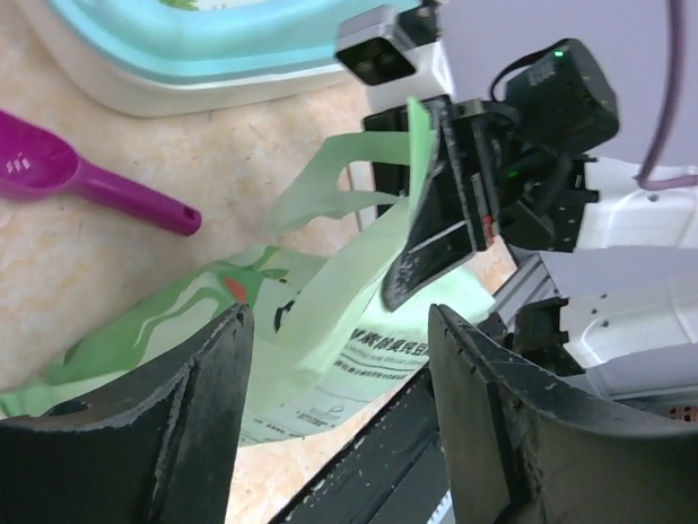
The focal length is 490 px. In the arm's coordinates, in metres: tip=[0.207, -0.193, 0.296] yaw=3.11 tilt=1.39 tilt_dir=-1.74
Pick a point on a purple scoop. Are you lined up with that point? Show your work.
Purple scoop: pixel (7, 154)
Spot straight below the gripper: (108, 425)
Offset right in the picture ≈ -0.116 m
Offset up in the picture ≈ 0.175 m
Picture right, in the arm's axes = (cos(yaw), sin(yaw)) = (cos(3.11), sin(3.11)) = (-1.000, 0.032)
Picture up, in the arm's axes = (-sin(yaw), cos(yaw)) = (-0.032, -1.000)
Move = offset right * picture right + offset up * picture up = -0.116 * (-1.000, 0.032) + 0.175 * (-0.032, -1.000) = (0.110, -0.179) m
Target = tip + move = (0.207, -0.193) + (0.110, -0.179) = (0.317, -0.372) m
Length of the move = sqrt(0.110^2 + (-0.179)^2) = 0.210 m
Lined up (within 0.02 m)? 0.210 >= 0.02, so no
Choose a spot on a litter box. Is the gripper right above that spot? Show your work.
Litter box: pixel (160, 60)
Spot straight below the gripper: (108, 425)
Offset right in the picture ≈ -0.041 m, after correcting for the viewing angle (in raw pixels, the point is right of the landing spot)
Offset up in the picture ≈ 0.244 m
Picture right, in the arm's axes = (cos(yaw), sin(yaw)) = (cos(3.11), sin(3.11)) = (-1.000, 0.032)
Picture up, in the arm's axes = (-sin(yaw), cos(yaw)) = (-0.032, -1.000)
Move = offset right * picture right + offset up * picture up = -0.041 * (-1.000, 0.032) + 0.244 * (-0.032, -1.000) = (0.033, -0.245) m
Target = tip + move = (0.207, -0.193) + (0.033, -0.245) = (0.240, -0.438) m
Length of the move = sqrt(0.033^2 + (-0.245)^2) = 0.247 m
Lined up (within 0.02 m)? 0.247 >= 0.02, so no
